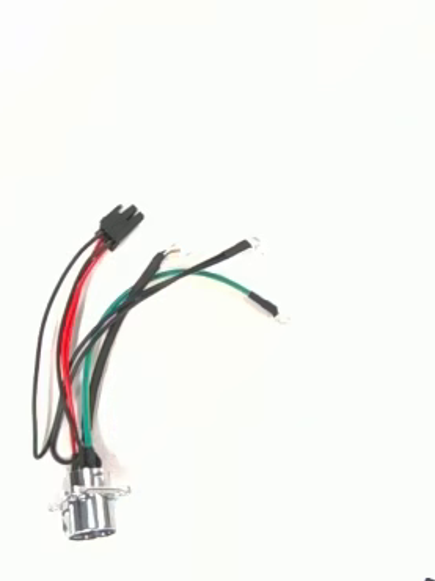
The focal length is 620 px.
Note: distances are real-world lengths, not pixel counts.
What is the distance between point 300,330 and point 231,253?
0.189ft

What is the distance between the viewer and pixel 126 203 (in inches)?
13.50

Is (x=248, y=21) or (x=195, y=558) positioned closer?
(x=195, y=558)

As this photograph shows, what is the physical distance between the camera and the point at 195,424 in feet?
1.058

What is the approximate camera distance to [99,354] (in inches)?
12.56

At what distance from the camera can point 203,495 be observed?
31.5cm

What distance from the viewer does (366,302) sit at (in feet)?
1.172

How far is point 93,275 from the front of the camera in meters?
0.330

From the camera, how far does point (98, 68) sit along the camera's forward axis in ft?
1.174

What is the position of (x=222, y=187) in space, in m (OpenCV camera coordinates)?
(0.002, -0.058, 0.356)

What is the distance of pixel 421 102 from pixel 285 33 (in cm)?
9.5

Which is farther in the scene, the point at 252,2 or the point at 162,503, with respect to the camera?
the point at 252,2

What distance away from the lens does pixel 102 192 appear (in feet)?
1.120

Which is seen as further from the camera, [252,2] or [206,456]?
[252,2]

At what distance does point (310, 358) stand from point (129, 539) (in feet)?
0.445

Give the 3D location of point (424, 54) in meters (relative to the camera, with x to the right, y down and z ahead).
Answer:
(0.130, -0.149, 0.402)

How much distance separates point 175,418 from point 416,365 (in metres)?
0.142

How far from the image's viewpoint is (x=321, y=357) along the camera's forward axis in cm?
34.4

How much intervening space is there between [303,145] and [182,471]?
0.201 metres

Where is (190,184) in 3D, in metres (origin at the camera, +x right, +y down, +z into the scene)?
(-0.015, -0.060, 0.352)

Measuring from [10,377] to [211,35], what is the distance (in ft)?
0.760
